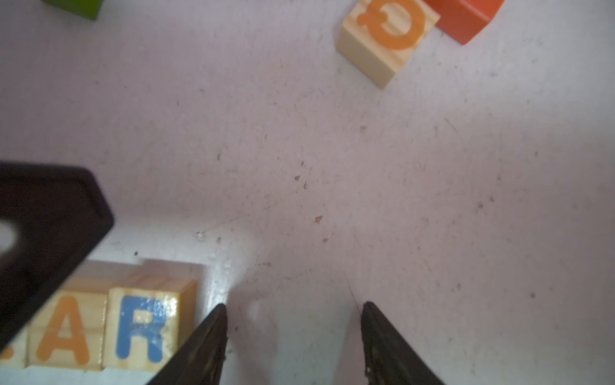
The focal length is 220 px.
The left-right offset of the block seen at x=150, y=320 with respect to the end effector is 61 mm left.
